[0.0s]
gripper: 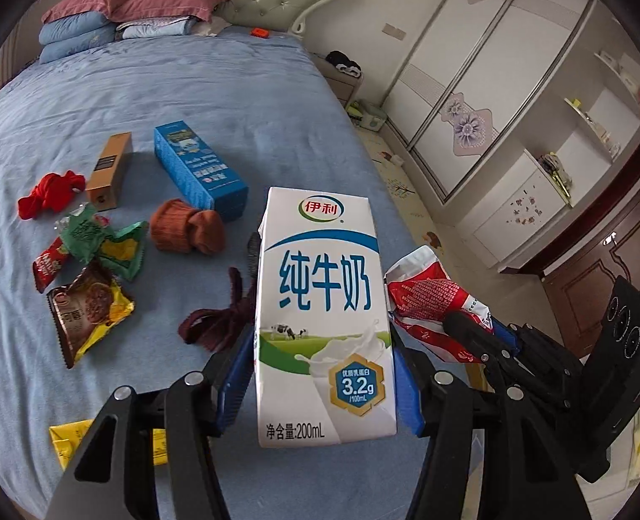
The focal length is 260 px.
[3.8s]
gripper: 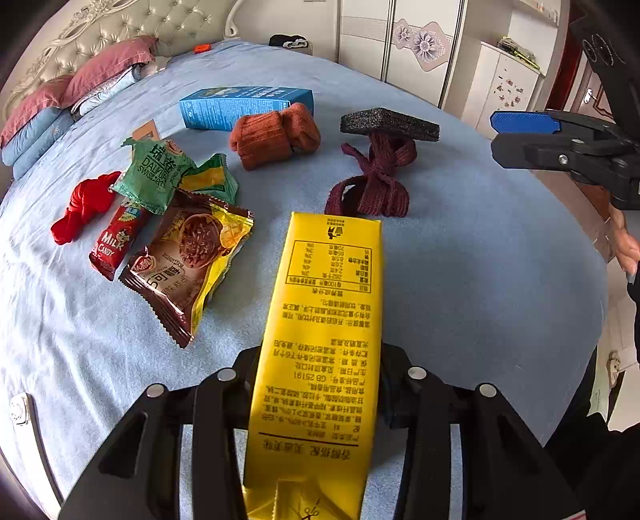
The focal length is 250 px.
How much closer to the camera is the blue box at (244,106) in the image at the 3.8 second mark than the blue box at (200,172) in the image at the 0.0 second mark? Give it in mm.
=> 38
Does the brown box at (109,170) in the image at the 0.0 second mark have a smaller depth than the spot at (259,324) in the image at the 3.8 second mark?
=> nope
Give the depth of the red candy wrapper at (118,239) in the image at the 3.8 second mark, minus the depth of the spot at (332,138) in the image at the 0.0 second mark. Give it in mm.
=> -362
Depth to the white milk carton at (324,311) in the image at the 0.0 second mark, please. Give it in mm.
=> 95
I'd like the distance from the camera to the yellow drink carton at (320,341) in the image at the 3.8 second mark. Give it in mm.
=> 74
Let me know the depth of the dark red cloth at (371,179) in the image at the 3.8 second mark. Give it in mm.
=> 155
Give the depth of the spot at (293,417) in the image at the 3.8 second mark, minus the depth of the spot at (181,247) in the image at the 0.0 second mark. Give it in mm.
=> -158
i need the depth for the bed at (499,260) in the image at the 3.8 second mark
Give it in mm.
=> 144
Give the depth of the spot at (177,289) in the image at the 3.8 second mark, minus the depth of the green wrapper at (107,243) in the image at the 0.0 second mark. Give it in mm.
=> -58
